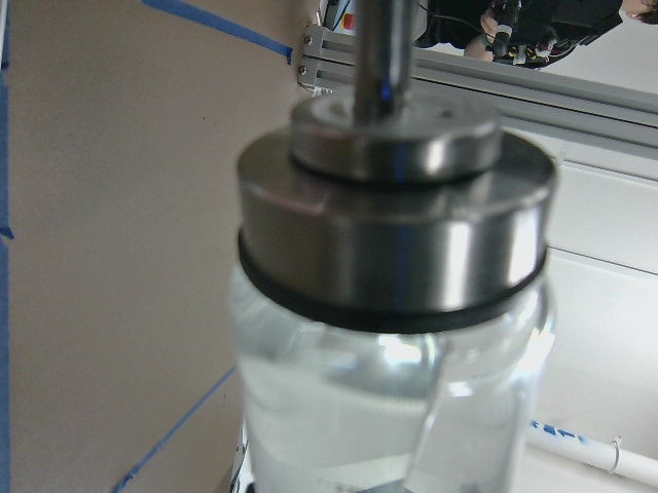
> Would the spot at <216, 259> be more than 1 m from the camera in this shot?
no
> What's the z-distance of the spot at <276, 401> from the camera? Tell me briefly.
The spot at <276, 401> sits 0.271 m from the camera.
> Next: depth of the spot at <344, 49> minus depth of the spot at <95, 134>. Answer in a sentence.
The range offset of the spot at <344, 49> beyond the spot at <95, 134> is 0.250 m.
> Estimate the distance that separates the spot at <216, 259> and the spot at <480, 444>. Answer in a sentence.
The straight-line distance between the spot at <216, 259> and the spot at <480, 444> is 0.300 m.
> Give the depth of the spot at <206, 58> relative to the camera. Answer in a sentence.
From the lens, the spot at <206, 58> is about 0.370 m away.
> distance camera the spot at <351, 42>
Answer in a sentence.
Judging by eye, the spot at <351, 42> is 0.526 m from the camera.
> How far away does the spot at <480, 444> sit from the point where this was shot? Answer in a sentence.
Measured from the camera, the spot at <480, 444> is 0.320 m away.
